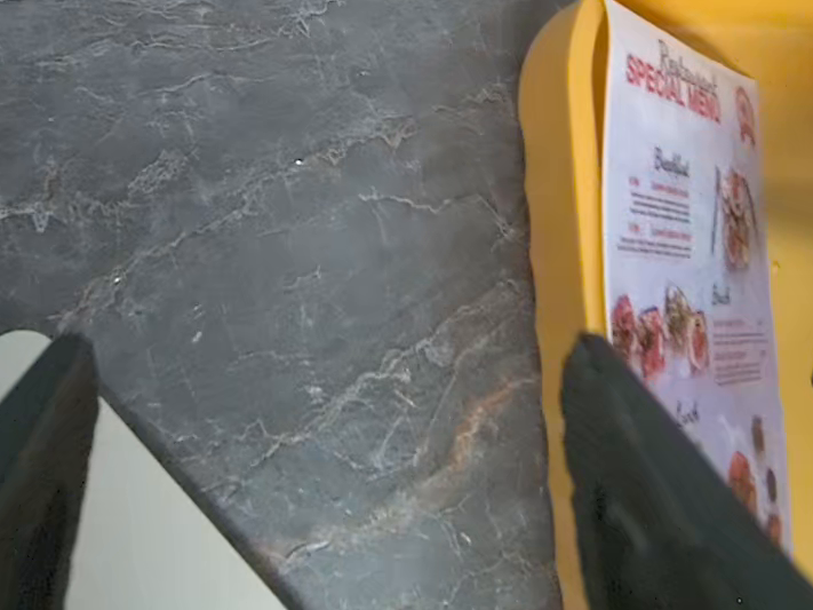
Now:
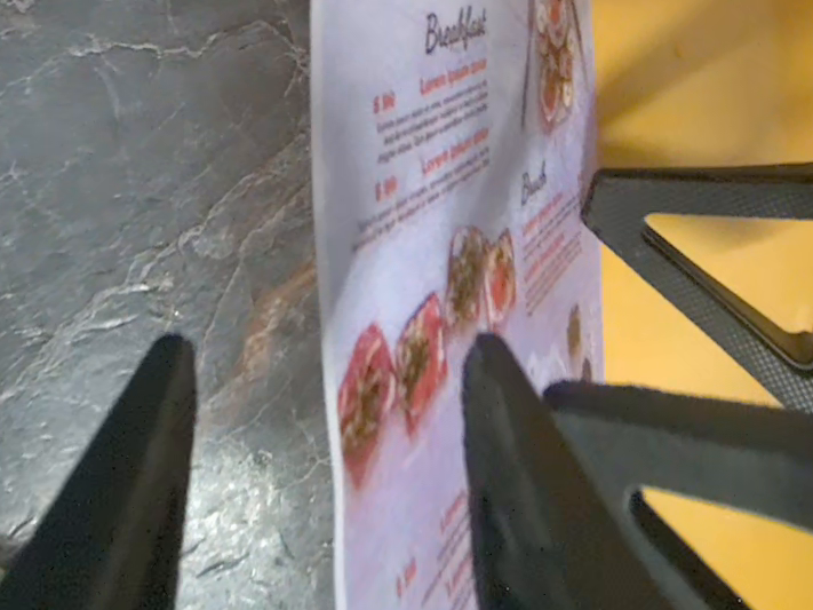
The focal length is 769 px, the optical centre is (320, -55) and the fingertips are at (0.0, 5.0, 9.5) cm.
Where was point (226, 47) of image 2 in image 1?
[455, 209]
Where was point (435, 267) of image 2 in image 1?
[658, 294]
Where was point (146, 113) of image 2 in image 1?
[402, 247]
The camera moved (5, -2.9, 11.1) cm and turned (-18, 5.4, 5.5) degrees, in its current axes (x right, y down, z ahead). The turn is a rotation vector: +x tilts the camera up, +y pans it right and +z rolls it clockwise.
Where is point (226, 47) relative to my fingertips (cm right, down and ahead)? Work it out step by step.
Match in image 1: (455, 209)
Lens distortion: small
Without the rotation = (455, 209) rotated by (18, -5.4, -5.5) degrees = (388, -53)
Shift in x = 388 - 226 = 162 px
Pixels from centre = 388 - 320 = 68 px
Depth = (focal length · move right - pixels from centre · move ahead) / shift = (769 · 5 - 68 · 11.1) / 162 = (3845 - 754.8) / 162 = 3090.2 / 162 = 19.1 cm
Right of the camera = (x - centre x) · depth / focal length = (226 - 320) · 19.1 / 769 = -2.3 cm
Down from the camera = (y - centre y) · depth / focal length = (47 - (-55)) · 19.1 / 769 = 2.5 cm
From the fingertips = (right, down, depth) - fingertips = (-2.3, 2.5, 19.1) - (0.0, 5.0, 9.5) = (-2.3, -2.5, 9.6) cm
Between the fingers? no
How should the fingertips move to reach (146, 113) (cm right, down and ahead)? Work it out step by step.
Match in image 1: (402, 247)
Lens distortion: small
Without the rotation = (402, 247) rotated by (18, -5.4, -5.5) degrees = (341, -15)
Shift in x = 341 - 146 = 195 px
Pixels from centre = 341 - 320 = 21 px
Depth = (focal length · move right - pixels from centre · move ahead) / shift = (769 · 5 - 21 · 11.1) / 195 = (3845 - 233.1) / 195 = 3611.9 / 195 = 18.5 cm
Right of the camera ≈ -4.2 cm
Down from the camera ≈ 3.8 cm
From the fingertips = (right, down, depth) - fingertips = (-4.2, 3.8, 18.5) - (0.0, 5.0, 9.5) = (-4.2, -1.2, 9.0) cm
Between the fingers? no
